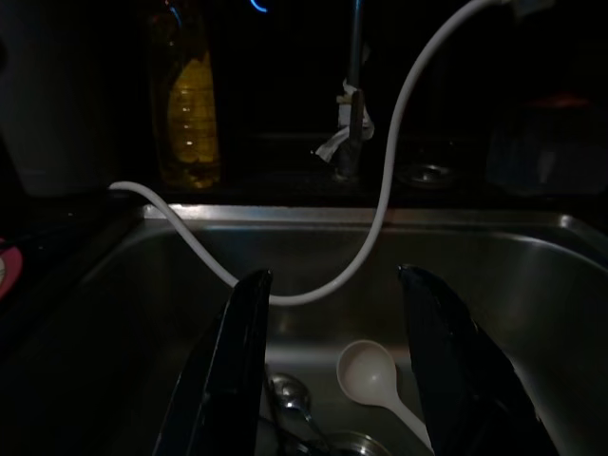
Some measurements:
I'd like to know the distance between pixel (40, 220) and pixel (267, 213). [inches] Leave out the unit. 9.3
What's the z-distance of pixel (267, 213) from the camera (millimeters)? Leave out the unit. 454
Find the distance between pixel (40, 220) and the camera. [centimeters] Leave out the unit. 38.7
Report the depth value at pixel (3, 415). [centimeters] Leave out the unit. 25.8
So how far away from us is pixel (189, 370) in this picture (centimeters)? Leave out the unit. 7.2
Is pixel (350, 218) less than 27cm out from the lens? no
